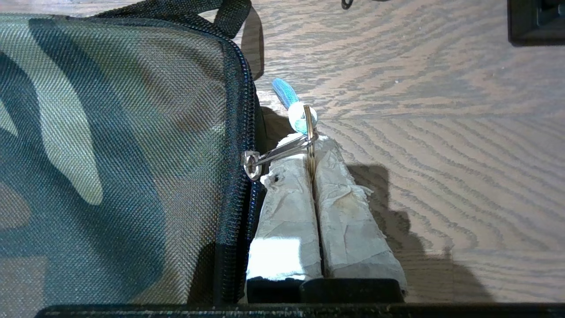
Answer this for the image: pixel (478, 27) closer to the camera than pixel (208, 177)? no
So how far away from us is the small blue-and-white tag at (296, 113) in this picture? 12.6 centimetres
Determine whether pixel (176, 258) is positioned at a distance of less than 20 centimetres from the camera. yes
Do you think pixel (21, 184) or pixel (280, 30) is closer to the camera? pixel (21, 184)
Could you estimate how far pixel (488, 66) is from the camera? 29.4 centimetres
